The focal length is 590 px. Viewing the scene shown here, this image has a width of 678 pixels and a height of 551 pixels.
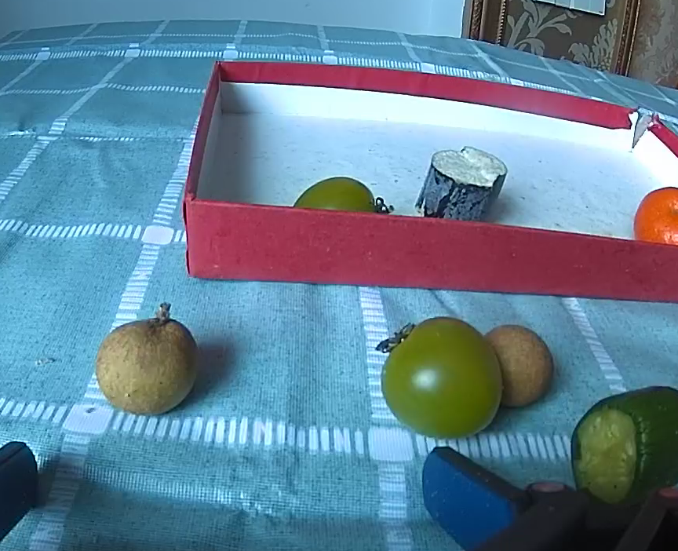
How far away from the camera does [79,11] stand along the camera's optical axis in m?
0.733

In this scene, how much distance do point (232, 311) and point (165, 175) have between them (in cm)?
11.6

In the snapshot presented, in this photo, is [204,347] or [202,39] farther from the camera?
[202,39]

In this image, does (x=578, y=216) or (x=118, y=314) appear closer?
(x=118, y=314)

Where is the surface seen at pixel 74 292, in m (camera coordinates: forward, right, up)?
(0.205, -0.099, -0.006)

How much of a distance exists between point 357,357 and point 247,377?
0.126ft

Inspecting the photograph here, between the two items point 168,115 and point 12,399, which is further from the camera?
point 168,115

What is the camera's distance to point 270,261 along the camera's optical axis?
215 mm

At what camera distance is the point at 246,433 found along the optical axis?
162mm

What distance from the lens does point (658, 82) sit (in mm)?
1129

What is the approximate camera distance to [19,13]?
2.292 feet

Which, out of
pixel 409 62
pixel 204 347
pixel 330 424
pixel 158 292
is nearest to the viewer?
pixel 330 424

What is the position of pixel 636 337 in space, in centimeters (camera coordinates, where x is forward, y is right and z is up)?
(22.5, 12.8, -2.4)

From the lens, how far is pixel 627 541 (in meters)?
0.074

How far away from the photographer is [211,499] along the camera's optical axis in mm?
143

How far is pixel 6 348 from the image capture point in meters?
0.176

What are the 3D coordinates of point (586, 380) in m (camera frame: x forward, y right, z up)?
(0.200, 0.093, -0.037)

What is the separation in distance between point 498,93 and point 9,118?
1.097 feet

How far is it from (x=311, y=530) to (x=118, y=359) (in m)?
0.070

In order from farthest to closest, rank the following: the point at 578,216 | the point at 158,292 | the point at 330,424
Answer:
the point at 578,216, the point at 158,292, the point at 330,424

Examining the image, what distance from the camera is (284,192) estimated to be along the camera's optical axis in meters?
0.280

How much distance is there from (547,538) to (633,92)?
69.8cm

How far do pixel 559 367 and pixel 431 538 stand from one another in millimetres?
92
